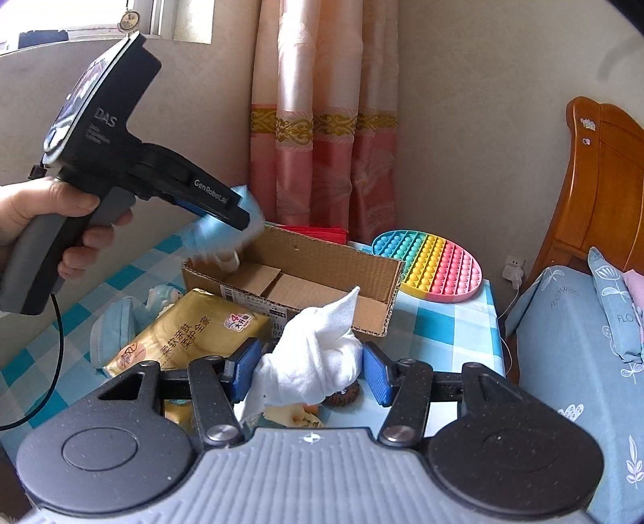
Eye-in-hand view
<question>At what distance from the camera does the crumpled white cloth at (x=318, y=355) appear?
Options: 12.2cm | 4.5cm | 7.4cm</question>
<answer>12.2cm</answer>
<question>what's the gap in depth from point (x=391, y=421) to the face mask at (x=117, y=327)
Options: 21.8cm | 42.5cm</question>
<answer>21.8cm</answer>
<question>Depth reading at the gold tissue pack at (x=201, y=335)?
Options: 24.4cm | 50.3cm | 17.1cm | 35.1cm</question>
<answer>24.4cm</answer>
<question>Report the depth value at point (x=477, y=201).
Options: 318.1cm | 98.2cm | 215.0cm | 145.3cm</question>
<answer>98.2cm</answer>
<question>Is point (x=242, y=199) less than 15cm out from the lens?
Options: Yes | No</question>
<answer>No</answer>
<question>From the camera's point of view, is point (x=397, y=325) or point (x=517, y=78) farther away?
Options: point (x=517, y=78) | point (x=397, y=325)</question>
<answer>point (x=517, y=78)</answer>
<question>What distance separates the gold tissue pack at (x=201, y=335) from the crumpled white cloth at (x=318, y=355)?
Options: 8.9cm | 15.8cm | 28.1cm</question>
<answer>15.8cm</answer>
